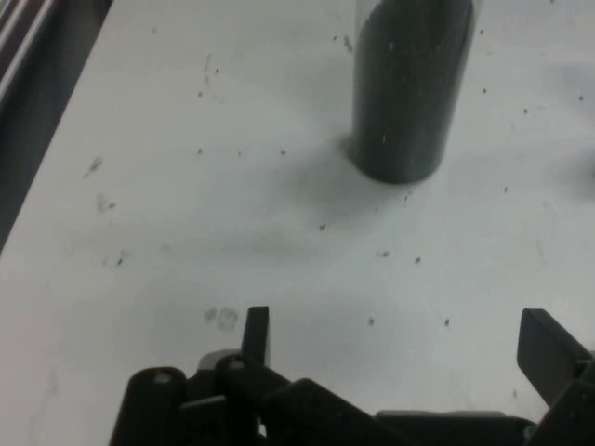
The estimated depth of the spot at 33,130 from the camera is 738 mm.
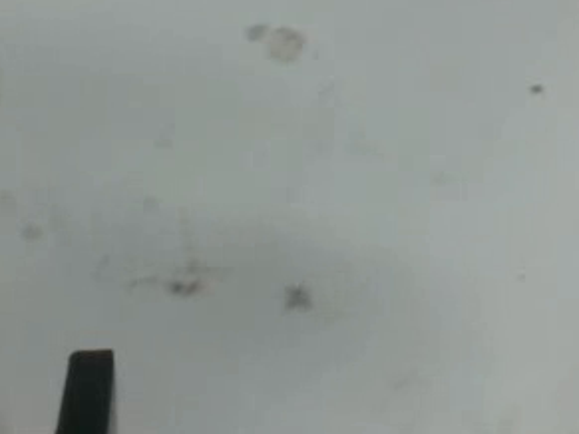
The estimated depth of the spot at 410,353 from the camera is 365 mm.
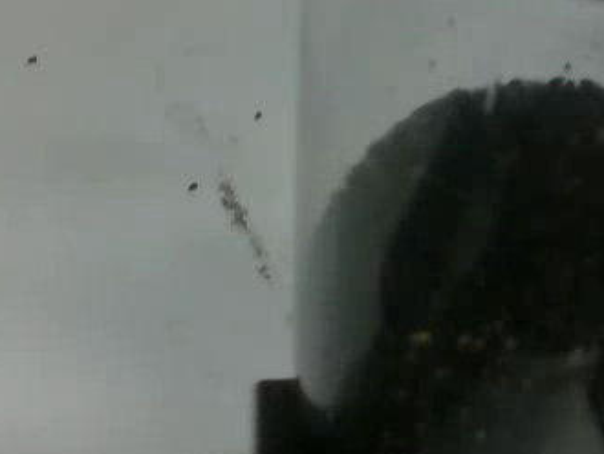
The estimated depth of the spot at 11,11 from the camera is 373 mm.
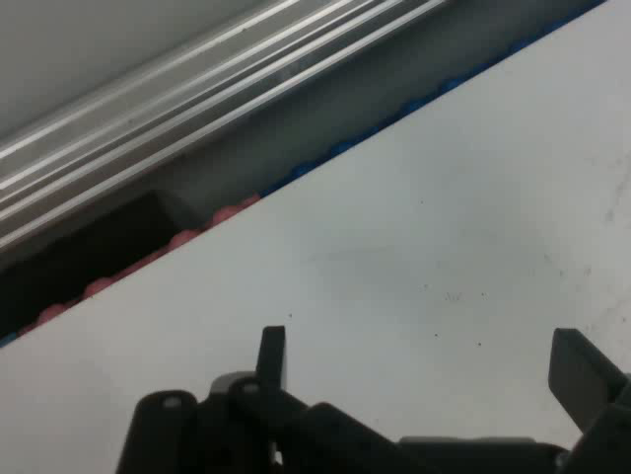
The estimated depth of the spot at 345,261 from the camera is 391 mm.
